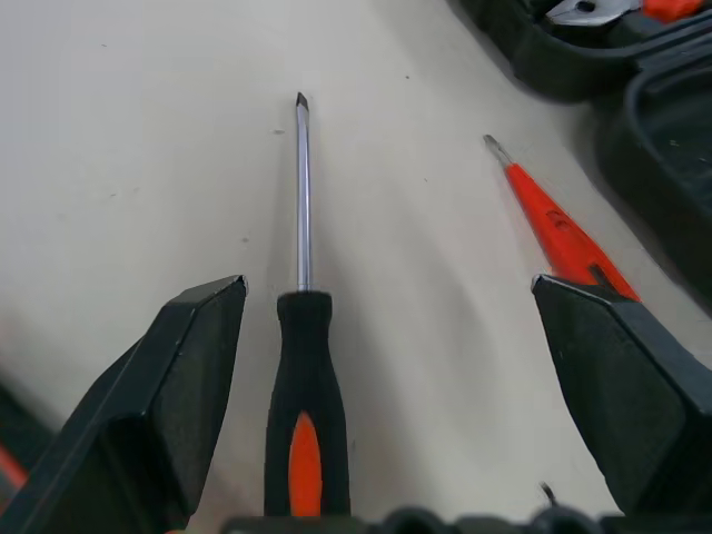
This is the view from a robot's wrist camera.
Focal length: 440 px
Point (170, 314) is at a depth of 73 mm.
Measured from the camera, point (622, 19) is 189 mm away.
The range from the camera to point (216, 404) is 80 mm.
Measured from the camera, the closer of point (475, 463) and point (592, 267) is point (475, 463).
